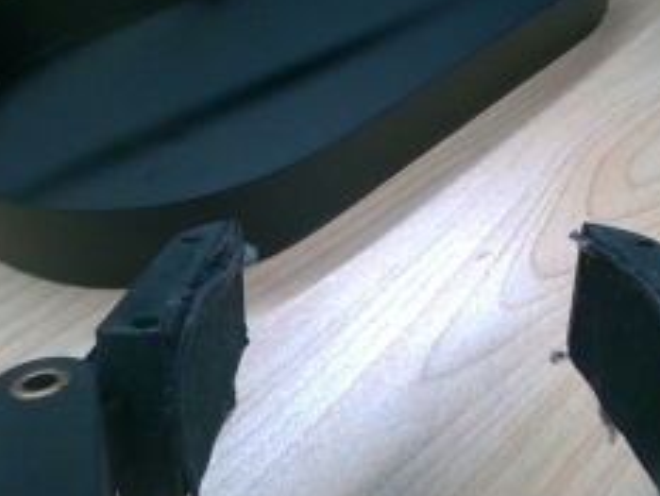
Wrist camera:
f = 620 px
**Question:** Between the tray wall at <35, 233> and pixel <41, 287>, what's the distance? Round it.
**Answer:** roughly 0.02 metres

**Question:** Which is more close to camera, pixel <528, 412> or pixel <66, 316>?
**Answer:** pixel <528, 412>

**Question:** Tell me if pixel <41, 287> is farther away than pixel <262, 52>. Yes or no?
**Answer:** no

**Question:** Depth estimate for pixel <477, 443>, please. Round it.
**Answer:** roughly 0.14 metres

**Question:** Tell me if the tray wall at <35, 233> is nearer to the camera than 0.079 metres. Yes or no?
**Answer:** no

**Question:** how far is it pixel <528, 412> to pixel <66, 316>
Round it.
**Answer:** roughly 0.12 metres

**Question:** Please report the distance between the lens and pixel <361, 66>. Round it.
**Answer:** roughly 0.23 metres

